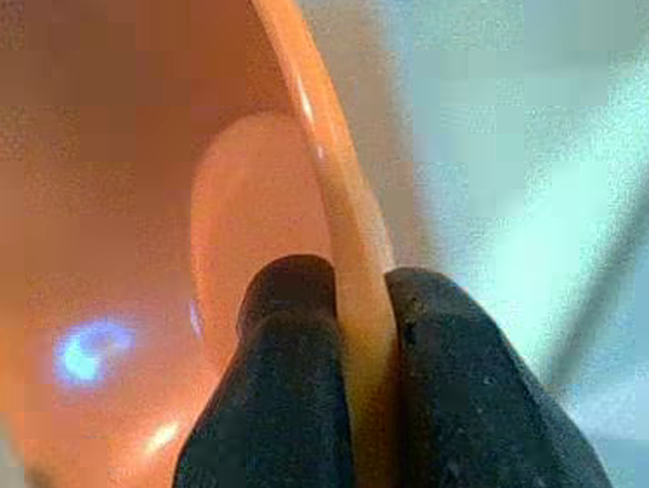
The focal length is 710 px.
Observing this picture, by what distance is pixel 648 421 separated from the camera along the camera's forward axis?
0.299m

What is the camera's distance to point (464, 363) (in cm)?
6.9

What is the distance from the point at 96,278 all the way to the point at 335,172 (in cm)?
15.8

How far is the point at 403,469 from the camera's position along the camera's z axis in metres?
0.073

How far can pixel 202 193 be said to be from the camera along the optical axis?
0.191 meters

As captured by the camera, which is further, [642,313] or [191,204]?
[642,313]

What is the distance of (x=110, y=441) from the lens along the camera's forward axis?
21.4cm

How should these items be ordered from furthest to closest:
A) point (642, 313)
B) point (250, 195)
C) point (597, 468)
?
point (642, 313) → point (250, 195) → point (597, 468)

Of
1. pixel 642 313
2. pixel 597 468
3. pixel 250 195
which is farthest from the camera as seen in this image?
pixel 642 313

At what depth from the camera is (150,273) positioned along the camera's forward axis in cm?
21.1

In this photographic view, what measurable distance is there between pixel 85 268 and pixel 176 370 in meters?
0.043

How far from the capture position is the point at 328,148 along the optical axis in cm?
7.8

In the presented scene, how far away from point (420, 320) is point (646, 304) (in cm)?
32.8

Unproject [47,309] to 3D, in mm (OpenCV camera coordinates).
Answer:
(-88, 21, 221)

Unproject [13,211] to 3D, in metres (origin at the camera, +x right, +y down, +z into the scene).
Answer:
(-0.096, -0.010, 0.214)

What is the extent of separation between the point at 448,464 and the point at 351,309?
2.1 centimetres

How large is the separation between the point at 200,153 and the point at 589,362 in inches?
9.29

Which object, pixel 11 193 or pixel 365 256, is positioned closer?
pixel 365 256

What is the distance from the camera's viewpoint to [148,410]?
213mm

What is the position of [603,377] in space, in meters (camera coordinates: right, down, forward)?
(0.128, 0.062, 0.329)

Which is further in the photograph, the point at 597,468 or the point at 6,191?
the point at 6,191

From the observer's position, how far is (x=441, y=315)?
0.251ft
